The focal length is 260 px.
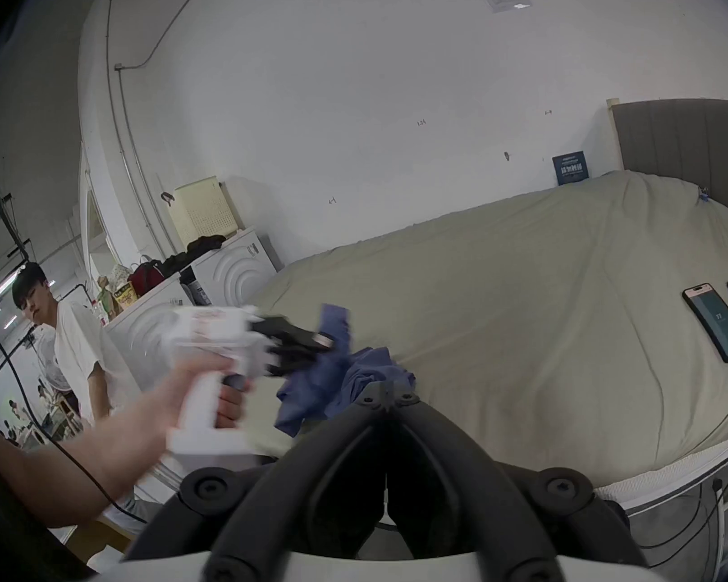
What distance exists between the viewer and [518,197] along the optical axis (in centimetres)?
93.3

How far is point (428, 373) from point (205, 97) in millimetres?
2290

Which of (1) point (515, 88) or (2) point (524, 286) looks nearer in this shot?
(2) point (524, 286)

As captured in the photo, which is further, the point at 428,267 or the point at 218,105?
the point at 218,105

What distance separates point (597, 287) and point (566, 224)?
316 millimetres

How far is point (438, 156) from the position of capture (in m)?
1.093

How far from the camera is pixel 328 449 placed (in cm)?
6.6

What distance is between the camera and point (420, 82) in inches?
36.25

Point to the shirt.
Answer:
(359,372)

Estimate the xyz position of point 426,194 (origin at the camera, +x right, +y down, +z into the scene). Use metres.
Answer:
(0.313, -0.493, 1.215)

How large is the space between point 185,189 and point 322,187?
0.968 meters

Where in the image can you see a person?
(74, 340)

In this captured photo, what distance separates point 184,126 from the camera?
154.8 cm

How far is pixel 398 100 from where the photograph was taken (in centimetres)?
100.8

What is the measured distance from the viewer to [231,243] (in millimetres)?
1449

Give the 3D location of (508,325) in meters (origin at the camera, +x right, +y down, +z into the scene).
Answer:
(0.242, 0.061, 0.384)

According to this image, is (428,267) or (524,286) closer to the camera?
(524,286)

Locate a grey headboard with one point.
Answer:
(711, 141)

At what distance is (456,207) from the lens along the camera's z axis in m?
1.191

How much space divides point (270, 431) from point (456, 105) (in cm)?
137.3
